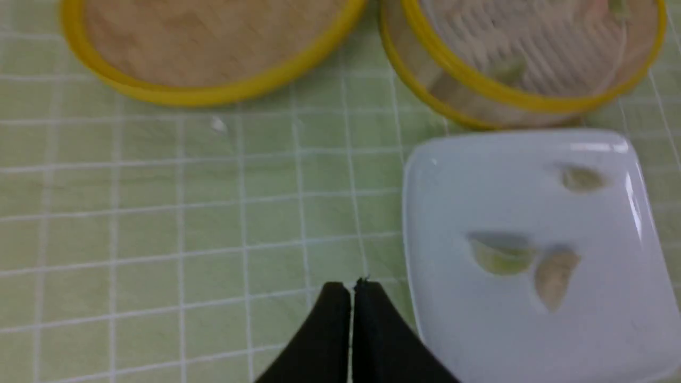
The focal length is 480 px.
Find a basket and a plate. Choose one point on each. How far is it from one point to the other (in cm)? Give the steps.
Basket: at (512, 63), depth: about 44.8 cm
Plate: at (483, 184), depth: about 43.0 cm
Gap across the image: about 11.7 cm
Depth gap = 44.8 - 43.0 = 1.8 cm
Total distance = sqrt(gap across the image^2 + depth gap^2) = sqrt(11.7^2 + 1.8^2) = 11.8 cm
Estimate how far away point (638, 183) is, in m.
0.445
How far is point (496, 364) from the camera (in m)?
0.391
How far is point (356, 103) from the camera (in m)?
0.436
